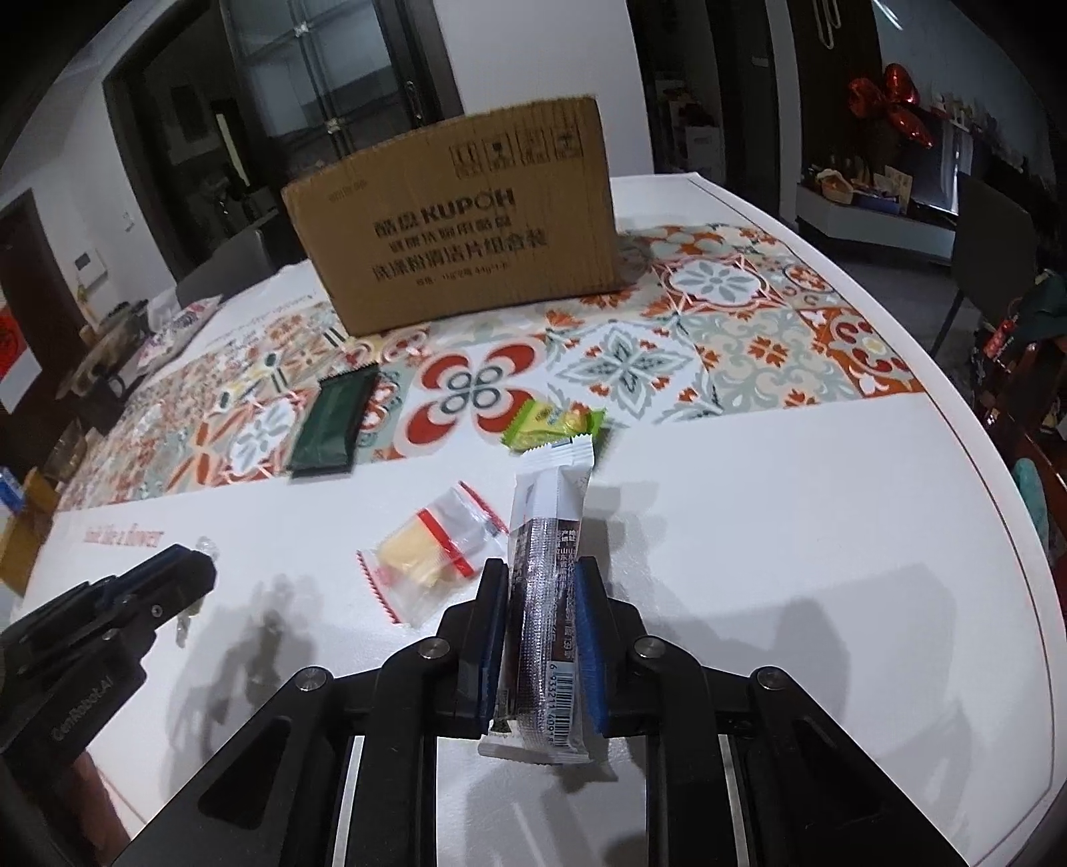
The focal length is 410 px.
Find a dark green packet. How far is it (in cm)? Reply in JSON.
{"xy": [324, 447], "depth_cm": 22.4}
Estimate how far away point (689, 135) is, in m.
2.362
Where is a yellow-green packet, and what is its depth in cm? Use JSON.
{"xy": [539, 423], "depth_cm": 19.8}
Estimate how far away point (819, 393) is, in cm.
18.9
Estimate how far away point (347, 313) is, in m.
0.302
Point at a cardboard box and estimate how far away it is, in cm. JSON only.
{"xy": [479, 212], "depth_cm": 23.7}
